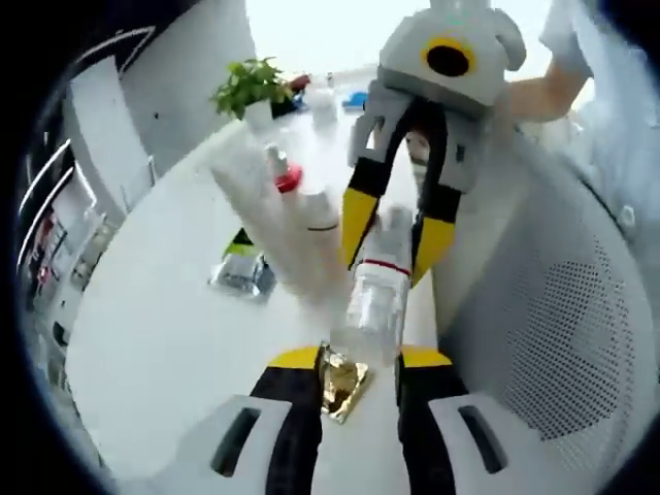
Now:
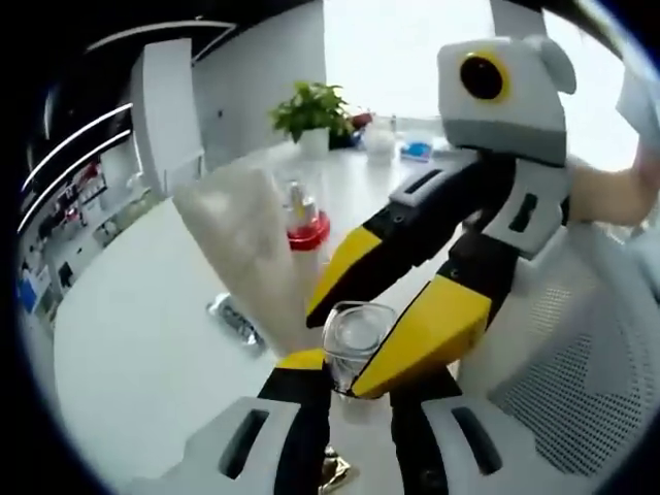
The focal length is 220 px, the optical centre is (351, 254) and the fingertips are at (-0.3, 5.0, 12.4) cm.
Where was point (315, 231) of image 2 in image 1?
[291, 177]
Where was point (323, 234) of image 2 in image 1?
[297, 180]
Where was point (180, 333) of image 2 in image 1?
[190, 313]
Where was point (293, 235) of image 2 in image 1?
[278, 181]
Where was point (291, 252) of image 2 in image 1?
[280, 194]
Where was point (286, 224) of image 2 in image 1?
[272, 174]
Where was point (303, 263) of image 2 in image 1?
[289, 201]
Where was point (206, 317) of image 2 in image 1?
[209, 289]
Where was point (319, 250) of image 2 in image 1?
[297, 190]
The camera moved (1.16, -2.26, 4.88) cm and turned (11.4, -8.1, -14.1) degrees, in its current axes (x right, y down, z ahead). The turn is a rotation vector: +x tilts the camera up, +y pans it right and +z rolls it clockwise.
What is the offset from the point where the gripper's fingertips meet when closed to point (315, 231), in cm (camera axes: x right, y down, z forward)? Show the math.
In image 1: (291, 177)
Lens distortion: small
Corrected for the turn = (291, 177) rotated by (-11.4, 8.1, 14.1) degrees = (339, 217)
Parallax in x = 339 - 315 = 24 px
Pixels from centre = 339 - 351 = -12 px
Depth = (focal length * move right - pixels from centre * move ahead) / parallax = (220 * 1.16 - (-12) * 4.88) / 24 = (255.2 - (-58.56)) / 24 = 313.76 / 24 = 13.1 cm
Right of the camera = (x - centre x) * depth / focal length = (315 - 351) * 13.1 / 220 = -2.1 cm
Down from the camera = (y - centre y) * depth / focal length = (231 - 254) * 13.1 / 220 = -1.4 cm
Offset = (right, down, depth) - fingertips = (-2.1, -1.4, 13.1) - (-0.3, 5.0, 12.4) = (-1.8, -6.4, 0.7) cm
Between the fingers? no
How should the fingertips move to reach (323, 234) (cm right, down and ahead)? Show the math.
In image 1: (297, 180)
Lens distortion: too large to triangulate
Estimated depth ~ 14.5 cm
Right of the camera = (x - centre x) * depth / focal length = (323 - 351) * 14.5 / 220 = -1.8 cm
Down from the camera = (y - centre y) * depth / focal length = (234 - 254) * 14.5 / 220 = -1.3 cm
Offset = (right, down, depth) - fingertips = (-1.8, -1.3, 14.5) - (-0.3, 5.0, 12.4) = (-1.5, -6.3, 2.1) cm
Between the fingers? no
